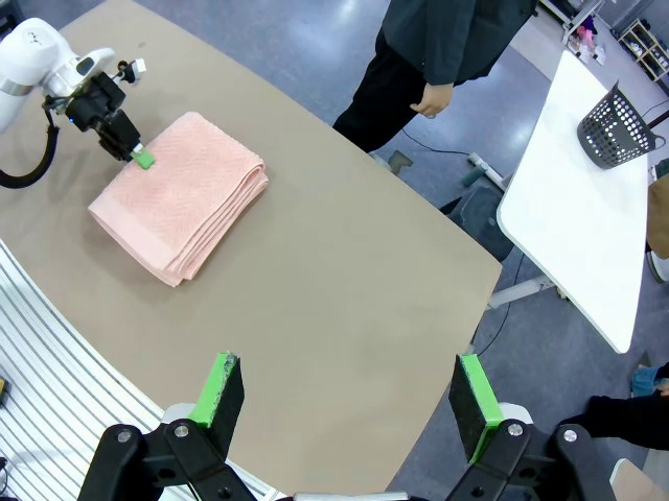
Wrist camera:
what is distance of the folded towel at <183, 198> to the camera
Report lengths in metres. Roughly 0.552 metres.
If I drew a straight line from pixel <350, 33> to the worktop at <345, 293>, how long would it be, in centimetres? Roughly 208.6 centimetres.
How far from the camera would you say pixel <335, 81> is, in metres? Roughly 1.928 metres.
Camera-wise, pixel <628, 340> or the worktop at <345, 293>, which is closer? The worktop at <345, 293>.
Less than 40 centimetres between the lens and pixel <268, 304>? No.
